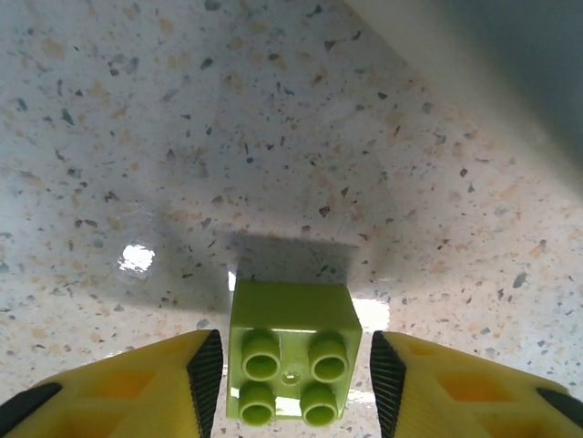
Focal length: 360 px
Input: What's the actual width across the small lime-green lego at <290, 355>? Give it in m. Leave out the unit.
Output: 0.031
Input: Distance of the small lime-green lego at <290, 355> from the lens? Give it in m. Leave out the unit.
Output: 0.085
